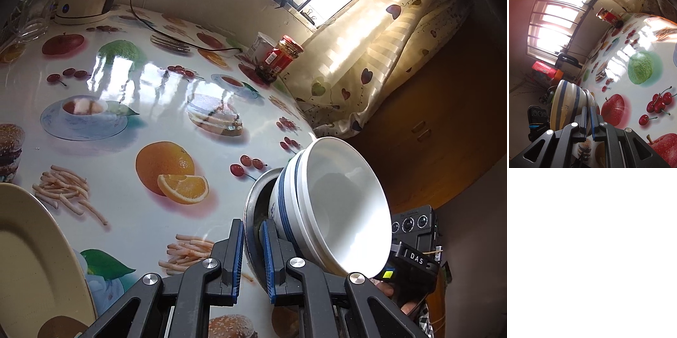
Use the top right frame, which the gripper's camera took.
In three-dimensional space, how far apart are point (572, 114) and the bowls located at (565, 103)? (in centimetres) 1.9
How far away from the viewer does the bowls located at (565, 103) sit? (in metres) 0.109
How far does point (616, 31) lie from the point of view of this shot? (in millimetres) 346
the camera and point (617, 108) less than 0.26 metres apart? Yes
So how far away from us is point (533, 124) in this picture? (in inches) 6.7
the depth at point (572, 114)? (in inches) 4.3
